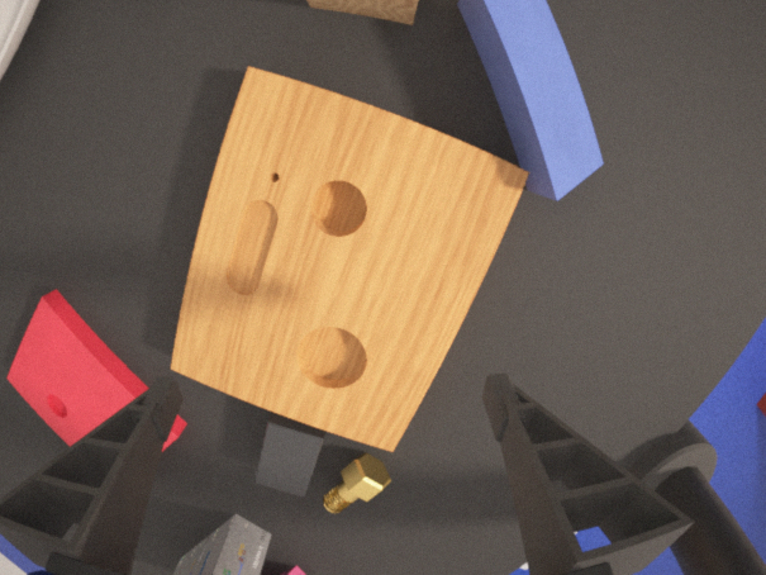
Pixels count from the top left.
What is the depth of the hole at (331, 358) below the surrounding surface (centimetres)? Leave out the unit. 0.9
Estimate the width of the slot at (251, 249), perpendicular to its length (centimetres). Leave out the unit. 1.7
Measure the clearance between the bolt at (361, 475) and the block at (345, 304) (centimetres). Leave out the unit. 2.2
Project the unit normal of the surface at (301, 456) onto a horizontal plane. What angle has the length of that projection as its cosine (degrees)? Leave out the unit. 90
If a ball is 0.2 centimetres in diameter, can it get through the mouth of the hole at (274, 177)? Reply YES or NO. YES
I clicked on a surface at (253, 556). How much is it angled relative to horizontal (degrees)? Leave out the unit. 90
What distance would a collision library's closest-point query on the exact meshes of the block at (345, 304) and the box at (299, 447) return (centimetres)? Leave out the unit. 0.6
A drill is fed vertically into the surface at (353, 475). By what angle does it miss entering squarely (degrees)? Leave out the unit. 60
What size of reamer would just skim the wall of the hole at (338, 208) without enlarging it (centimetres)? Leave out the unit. 2.5
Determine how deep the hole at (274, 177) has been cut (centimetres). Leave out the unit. 0.7
